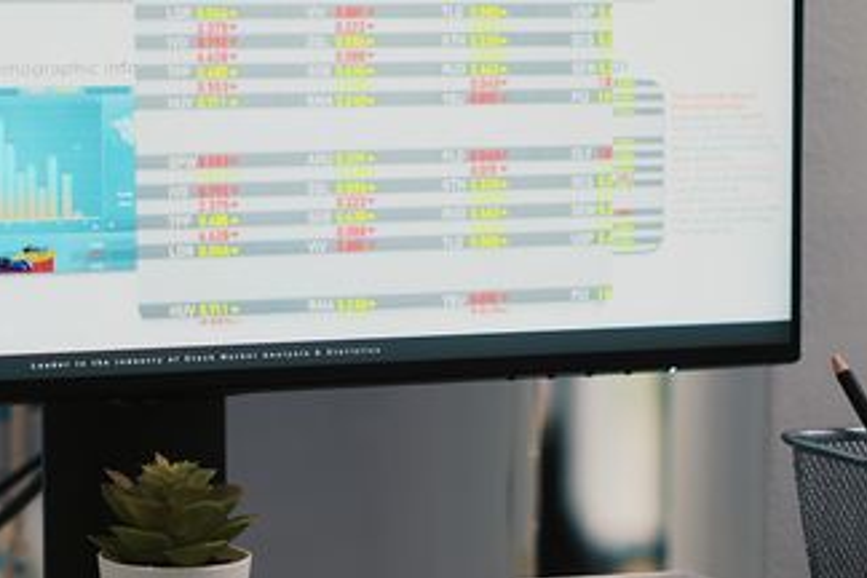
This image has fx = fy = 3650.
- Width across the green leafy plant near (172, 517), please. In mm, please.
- approximately 50 mm
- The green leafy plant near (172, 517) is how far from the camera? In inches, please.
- approximately 51.1 in
